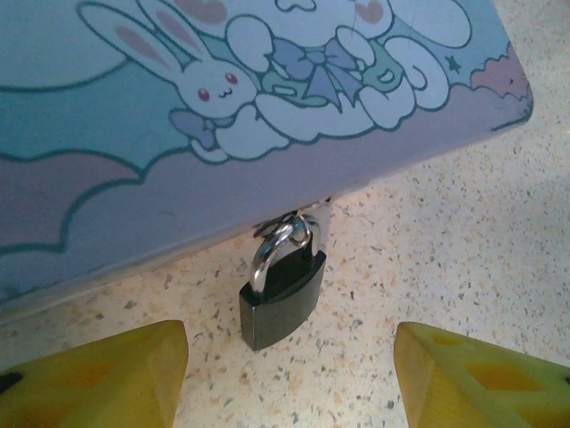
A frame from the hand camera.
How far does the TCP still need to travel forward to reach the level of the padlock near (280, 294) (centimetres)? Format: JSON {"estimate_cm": 1.5}
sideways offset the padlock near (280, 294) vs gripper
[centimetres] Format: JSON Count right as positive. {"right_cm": -0.3}
